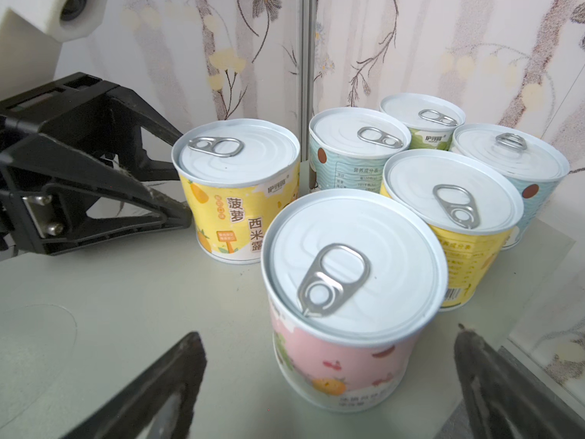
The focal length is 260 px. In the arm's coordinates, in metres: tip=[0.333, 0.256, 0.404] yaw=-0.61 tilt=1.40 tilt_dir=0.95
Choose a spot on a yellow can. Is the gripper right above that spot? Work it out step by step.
Yellow can: at (235, 160)
Where the gripper would land: (326, 347)
Gap right in the image ≈ -0.056 m
Gap up in the image ≈ 0.095 m
Image right, in the arm's axes = (cos(yaw), sin(yaw)) = (cos(-0.61), sin(-0.61)) = (0.820, -0.573)
Image up, in the arm's axes = (-sin(yaw), cos(yaw)) = (0.573, 0.820)
Move = gap right × image right + gap up × image up = -0.056 × (0.820, -0.573) + 0.095 × (0.573, 0.820) = (0.009, 0.110) m
New position = tip + move = (0.333, 0.256) + (0.009, 0.110) = (0.342, 0.366) m
Distance to move = √(0.009² + 0.110²) = 0.110 m
Lined up (within 0.02 m)? 0.110 ≥ 0.02, so no
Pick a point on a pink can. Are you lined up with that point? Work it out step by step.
Pink can: at (354, 261)
Where the gripper would land: (326, 347)
Gap right in the image ≈ 0.010 m
Gap up in the image ≈ 0.025 m
Image right, in the arm's axes = (cos(yaw), sin(yaw)) = (cos(-0.61), sin(-0.61)) = (0.820, -0.573)
Image up, in the arm's axes = (-sin(yaw), cos(yaw)) = (0.573, 0.820)
Move = gap right × image right + gap up × image up = 0.010 × (0.820, -0.573) + 0.025 × (0.573, 0.820) = (0.023, 0.015) m
New position = tip + move = (0.333, 0.256) + (0.023, 0.015) = (0.356, 0.271) m
Distance to move = √(0.023² + 0.015²) = 0.027 m
Lined up (within 0.02 m)? 0.027 ≥ 0.02, so no
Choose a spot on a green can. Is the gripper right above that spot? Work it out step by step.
Green can: at (431, 116)
Where the gripper would land: (326, 347)
Gap right in the image ≈ 0.091 m
Gap up in the image ≈ 0.179 m
Image right, in the arm's axes = (cos(yaw), sin(yaw)) = (cos(-0.61), sin(-0.61)) = (0.820, -0.573)
Image up, in the arm's axes = (-sin(yaw), cos(yaw)) = (0.573, 0.820)
Move = gap right × image right + gap up × image up = 0.091 × (0.820, -0.573) + 0.179 × (0.573, 0.820) = (0.177, 0.095) m
New position = tip + move = (0.333, 0.256) + (0.177, 0.095) = (0.510, 0.351) m
Distance to move = √(0.177² + 0.095²) = 0.201 m
Lined up (within 0.02 m)? 0.201 ≥ 0.02, so no
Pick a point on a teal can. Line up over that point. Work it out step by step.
Teal can: at (356, 137)
Where the gripper would land: (326, 347)
Gap right in the image ≈ 0.021 m
Gap up in the image ≈ 0.133 m
Image right, in the arm's axes = (cos(yaw), sin(yaw)) = (cos(-0.61), sin(-0.61)) = (0.820, -0.573)
Image up, in the arm's axes = (-sin(yaw), cos(yaw)) = (0.573, 0.820)
Move = gap right × image right + gap up × image up = 0.021 × (0.820, -0.573) + 0.133 × (0.573, 0.820) = (0.093, 0.097) m
New position = tip + move = (0.333, 0.256) + (0.093, 0.097) = (0.426, 0.353) m
Distance to move = √(0.093² + 0.097²) = 0.134 m
Lined up already (within 0.02 m)? 0.134 ≥ 0.02, so no
